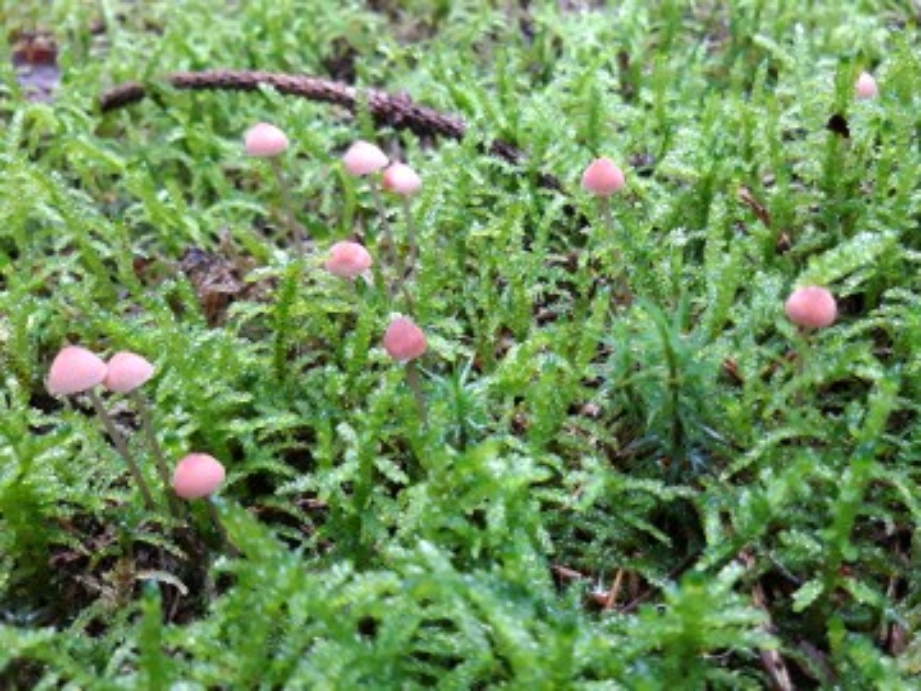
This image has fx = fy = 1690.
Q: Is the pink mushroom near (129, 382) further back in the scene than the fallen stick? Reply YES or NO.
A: NO
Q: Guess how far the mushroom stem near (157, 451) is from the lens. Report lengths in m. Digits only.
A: 0.289
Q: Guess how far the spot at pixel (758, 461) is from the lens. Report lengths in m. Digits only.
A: 0.285
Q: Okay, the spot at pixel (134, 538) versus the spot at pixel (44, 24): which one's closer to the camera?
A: spot at pixel (134, 538)
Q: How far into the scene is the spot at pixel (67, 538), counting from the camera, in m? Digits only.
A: 0.292
